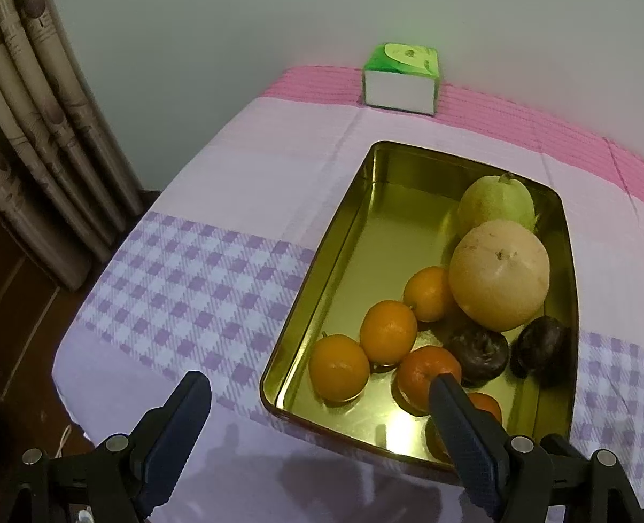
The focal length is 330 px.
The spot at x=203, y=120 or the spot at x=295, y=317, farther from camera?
The spot at x=203, y=120
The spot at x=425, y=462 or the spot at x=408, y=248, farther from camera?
The spot at x=408, y=248
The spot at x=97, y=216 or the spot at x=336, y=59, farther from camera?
The spot at x=97, y=216
